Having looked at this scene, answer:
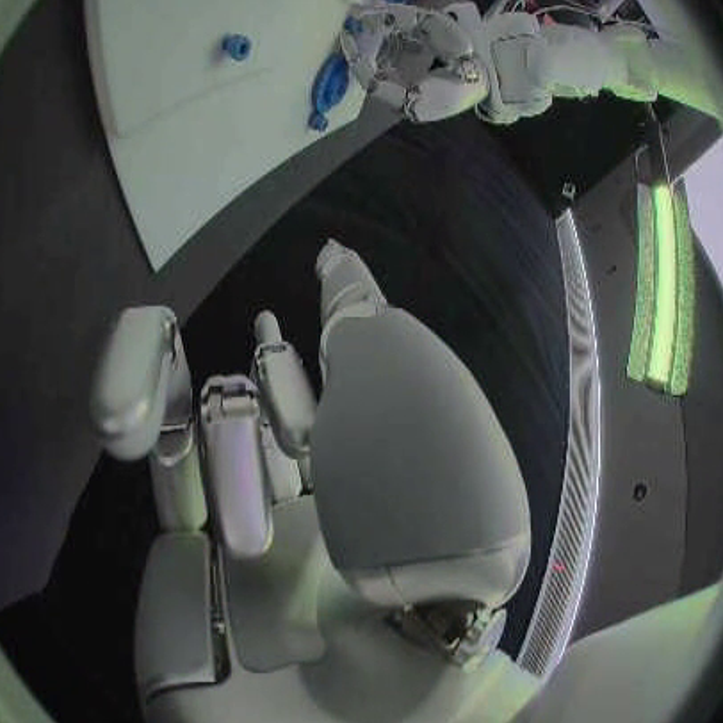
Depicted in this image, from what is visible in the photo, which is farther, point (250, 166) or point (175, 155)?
point (250, 166)

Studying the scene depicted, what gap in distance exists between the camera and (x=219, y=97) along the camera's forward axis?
11.2 cm

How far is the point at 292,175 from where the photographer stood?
0.302m

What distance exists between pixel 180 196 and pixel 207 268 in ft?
0.364

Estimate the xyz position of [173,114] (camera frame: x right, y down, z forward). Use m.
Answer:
(-0.116, -0.126, 0.089)

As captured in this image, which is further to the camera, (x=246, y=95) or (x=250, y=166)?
(x=250, y=166)

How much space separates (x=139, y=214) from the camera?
0.112 meters

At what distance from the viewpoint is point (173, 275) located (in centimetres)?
19.1

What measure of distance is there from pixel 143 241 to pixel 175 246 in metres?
0.041

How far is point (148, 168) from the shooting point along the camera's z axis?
0.097 metres

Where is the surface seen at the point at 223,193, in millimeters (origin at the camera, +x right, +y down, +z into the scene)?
(-136, -135, 191)

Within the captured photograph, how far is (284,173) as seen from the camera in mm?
277

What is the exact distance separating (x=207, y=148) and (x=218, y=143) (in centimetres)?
1.1

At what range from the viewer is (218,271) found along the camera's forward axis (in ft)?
0.887

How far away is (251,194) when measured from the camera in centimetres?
24.0

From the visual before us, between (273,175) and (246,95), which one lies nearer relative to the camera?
(246,95)

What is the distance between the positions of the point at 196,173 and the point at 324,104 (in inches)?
6.82
